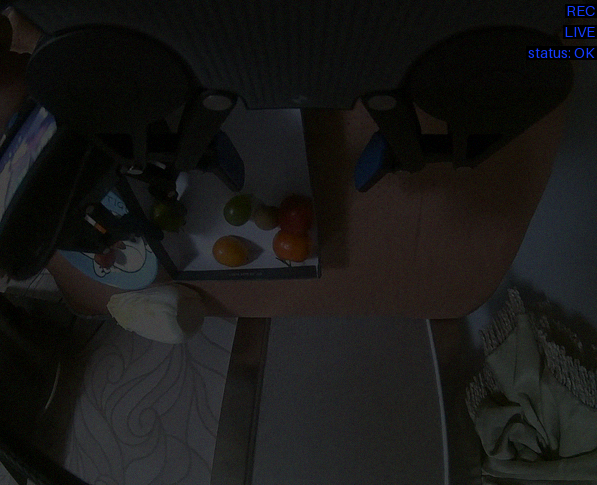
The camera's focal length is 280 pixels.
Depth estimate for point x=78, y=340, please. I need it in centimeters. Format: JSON {"answer_cm": 48.6}
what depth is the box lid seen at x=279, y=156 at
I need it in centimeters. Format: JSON {"answer_cm": 22.1}
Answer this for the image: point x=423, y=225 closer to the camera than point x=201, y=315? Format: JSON {"answer": true}
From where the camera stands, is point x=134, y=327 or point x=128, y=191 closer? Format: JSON {"answer": "point x=128, y=191"}
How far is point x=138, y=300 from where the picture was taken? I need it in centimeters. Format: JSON {"answer_cm": 34.4}
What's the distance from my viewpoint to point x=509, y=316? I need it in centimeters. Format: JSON {"answer_cm": 30.1}
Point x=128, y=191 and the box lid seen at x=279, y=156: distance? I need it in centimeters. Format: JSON {"answer_cm": 14.4}
